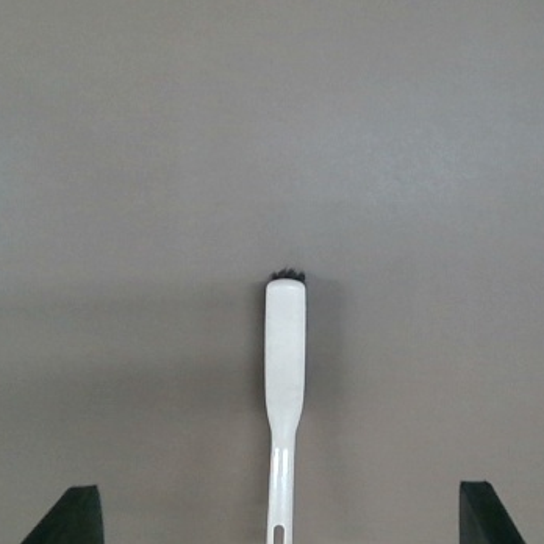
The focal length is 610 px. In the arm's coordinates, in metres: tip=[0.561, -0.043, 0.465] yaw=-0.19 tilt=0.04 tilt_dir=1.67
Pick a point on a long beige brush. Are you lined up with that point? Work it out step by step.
Long beige brush: pixel (282, 350)
Spot straight below the gripper: (312, 295)
Offset right in the image ≈ -0.029 m
Offset up in the image ≈ -0.049 m
Image right, in the arm's axes = (cos(yaw), sin(yaw)) = (cos(-0.19), sin(-0.19)) = (0.982, -0.189)
Image up, in the arm's axes = (-sin(yaw), cos(yaw)) = (0.189, 0.982)
Move = offset right × image right + offset up × image up = -0.029 × (0.982, -0.189) + (-0.049) × (0.189, 0.982) = (-0.038, -0.043) m
New position = tip + move = (0.561, -0.043) + (-0.038, -0.043) = (0.523, -0.086) m
Distance to move = √((-0.038)² + (-0.043)²) = 0.057 m
Lined up (within 0.02 m)? 0.057 ≥ 0.02, so no
